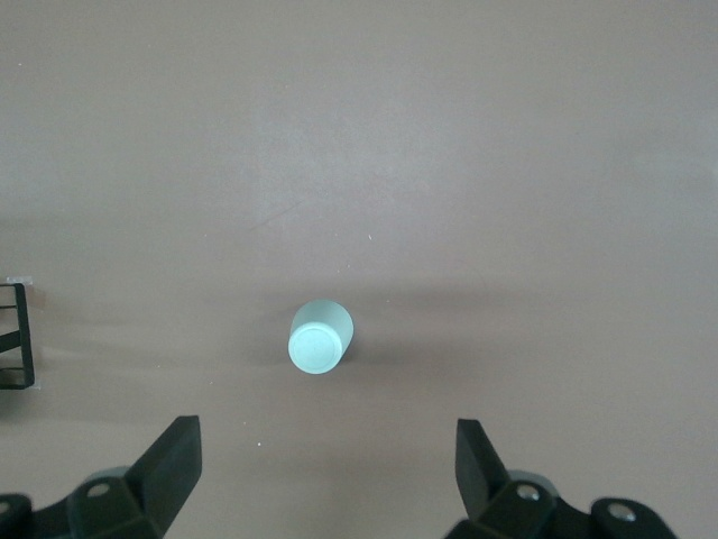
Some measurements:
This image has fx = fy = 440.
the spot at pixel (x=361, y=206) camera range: 20 inches
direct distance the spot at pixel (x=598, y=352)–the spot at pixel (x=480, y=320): 6 inches
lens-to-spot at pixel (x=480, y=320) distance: 21 inches
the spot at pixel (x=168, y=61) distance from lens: 20 inches
